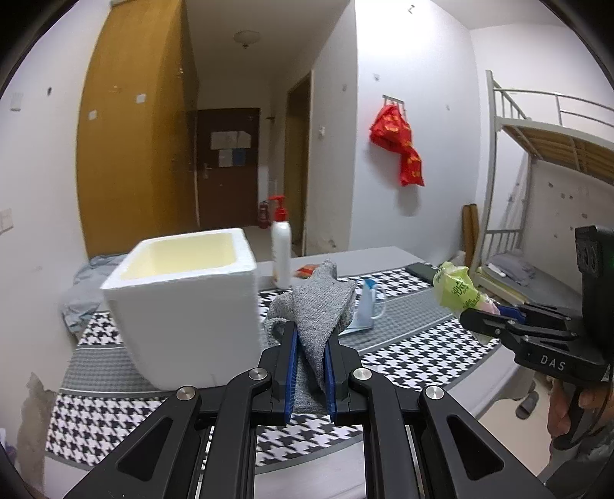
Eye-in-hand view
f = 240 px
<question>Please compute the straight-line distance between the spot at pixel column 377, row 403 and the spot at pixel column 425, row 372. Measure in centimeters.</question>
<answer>About 30 centimeters</answer>
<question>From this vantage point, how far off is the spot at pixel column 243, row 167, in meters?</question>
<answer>About 3.56 meters</answer>
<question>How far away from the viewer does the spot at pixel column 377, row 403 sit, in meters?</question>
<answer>About 0.06 meters</answer>
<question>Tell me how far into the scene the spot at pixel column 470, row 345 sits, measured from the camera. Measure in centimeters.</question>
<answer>About 34 centimeters</answer>
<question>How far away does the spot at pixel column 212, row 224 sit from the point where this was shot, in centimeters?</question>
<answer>About 374 centimeters</answer>
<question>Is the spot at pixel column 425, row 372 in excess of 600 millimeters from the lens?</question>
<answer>No</answer>
